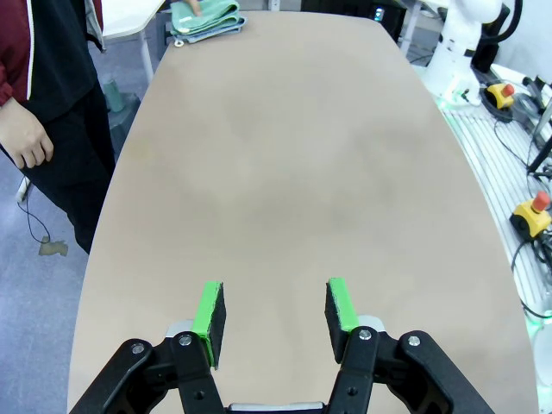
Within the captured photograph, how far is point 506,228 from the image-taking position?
0.58 m

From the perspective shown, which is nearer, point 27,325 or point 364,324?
point 364,324

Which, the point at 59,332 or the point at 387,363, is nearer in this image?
the point at 387,363

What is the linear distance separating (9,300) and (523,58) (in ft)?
12.04

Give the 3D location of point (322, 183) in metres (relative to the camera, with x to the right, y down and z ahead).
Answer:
(0.068, -0.043, 0.441)

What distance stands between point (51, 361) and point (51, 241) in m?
0.62

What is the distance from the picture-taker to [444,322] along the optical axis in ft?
1.08

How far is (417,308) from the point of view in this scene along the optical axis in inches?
13.45

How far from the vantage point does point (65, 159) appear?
57.4cm

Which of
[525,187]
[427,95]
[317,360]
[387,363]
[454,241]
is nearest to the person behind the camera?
[387,363]

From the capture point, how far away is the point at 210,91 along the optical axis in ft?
1.83

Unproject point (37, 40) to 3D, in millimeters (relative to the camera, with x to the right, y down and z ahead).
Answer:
(-413, -301, 369)

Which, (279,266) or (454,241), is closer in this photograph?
(279,266)

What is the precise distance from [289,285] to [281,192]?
13.3cm

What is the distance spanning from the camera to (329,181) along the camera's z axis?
0.45 meters

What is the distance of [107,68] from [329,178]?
2.60m

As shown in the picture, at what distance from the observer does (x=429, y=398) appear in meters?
0.08

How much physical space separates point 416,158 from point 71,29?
0.68 m

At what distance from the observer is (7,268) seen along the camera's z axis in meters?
1.21

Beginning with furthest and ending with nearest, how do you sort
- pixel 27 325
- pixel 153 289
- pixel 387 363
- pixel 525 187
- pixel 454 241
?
pixel 27 325
pixel 525 187
pixel 454 241
pixel 153 289
pixel 387 363

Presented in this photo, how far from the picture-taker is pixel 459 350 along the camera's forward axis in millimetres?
309

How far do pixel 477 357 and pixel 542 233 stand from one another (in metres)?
0.43

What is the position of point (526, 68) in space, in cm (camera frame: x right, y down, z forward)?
(193.2, -110.8, 163.1)
